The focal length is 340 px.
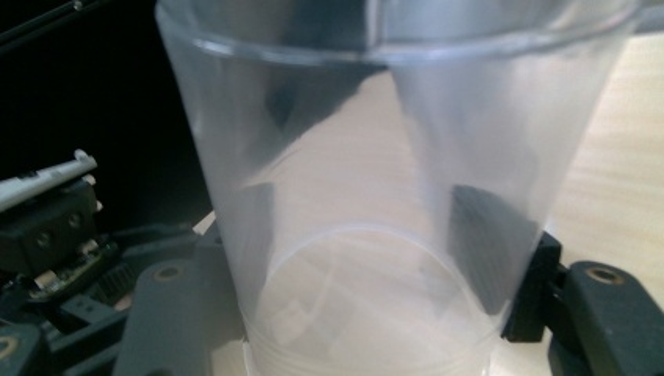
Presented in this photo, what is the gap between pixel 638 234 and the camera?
0.211 meters

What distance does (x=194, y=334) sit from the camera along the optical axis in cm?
5.3

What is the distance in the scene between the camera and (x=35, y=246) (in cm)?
17.1

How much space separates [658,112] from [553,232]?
0.152 m

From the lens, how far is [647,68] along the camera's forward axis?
324 millimetres

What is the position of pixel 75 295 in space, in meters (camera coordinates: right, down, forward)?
(-0.133, 0.055, 0.176)

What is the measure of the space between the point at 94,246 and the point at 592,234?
31.7 centimetres

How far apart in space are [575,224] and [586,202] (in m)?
0.023

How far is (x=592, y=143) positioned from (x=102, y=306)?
14.37 inches

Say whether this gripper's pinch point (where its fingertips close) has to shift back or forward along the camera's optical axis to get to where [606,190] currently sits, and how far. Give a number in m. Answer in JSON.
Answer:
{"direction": "forward", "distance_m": 0.132}

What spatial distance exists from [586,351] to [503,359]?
15.9 centimetres

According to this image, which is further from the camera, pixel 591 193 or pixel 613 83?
pixel 613 83

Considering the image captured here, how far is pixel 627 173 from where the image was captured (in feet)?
0.813

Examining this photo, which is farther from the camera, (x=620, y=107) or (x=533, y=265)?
(x=620, y=107)

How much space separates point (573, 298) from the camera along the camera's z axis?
0.068 metres

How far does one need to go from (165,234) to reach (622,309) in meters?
0.223

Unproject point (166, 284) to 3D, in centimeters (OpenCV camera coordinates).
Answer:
(-3.1, 1.8, 6.5)

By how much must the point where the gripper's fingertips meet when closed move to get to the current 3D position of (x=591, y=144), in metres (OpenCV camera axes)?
(0.210, -0.045, 0.171)

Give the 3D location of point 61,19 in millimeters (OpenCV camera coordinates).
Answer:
(-741, -467, 931)

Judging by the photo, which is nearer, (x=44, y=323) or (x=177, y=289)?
(x=177, y=289)

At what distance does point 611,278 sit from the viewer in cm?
7.0

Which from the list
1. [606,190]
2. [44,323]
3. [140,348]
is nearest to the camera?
[140,348]

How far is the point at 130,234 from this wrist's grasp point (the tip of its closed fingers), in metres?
0.177

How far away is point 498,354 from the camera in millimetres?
196

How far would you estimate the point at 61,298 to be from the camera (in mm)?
171

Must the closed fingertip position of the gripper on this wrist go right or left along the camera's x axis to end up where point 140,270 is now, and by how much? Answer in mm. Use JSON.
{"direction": "left", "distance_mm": 120}

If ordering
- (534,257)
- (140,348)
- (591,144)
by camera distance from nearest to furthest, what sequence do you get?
(140,348) < (534,257) < (591,144)
